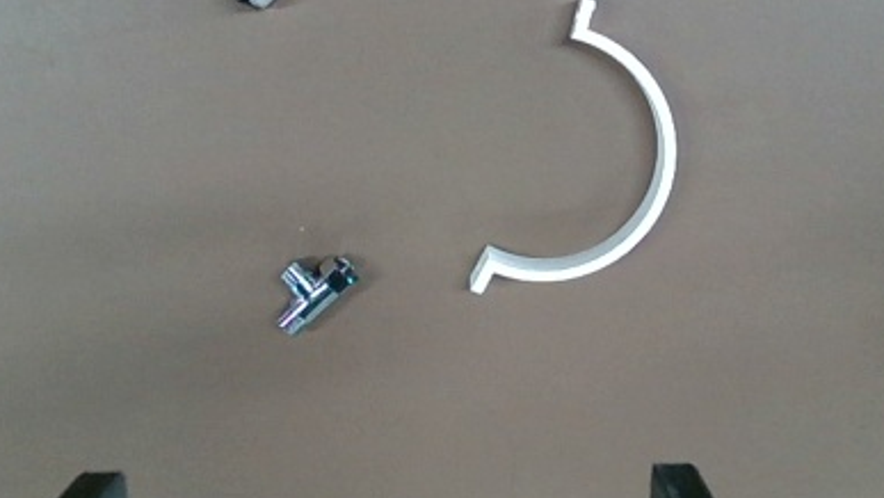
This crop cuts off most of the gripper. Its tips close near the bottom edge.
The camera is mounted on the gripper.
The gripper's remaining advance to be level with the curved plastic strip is 39.0 centimetres.
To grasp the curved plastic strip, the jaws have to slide right.
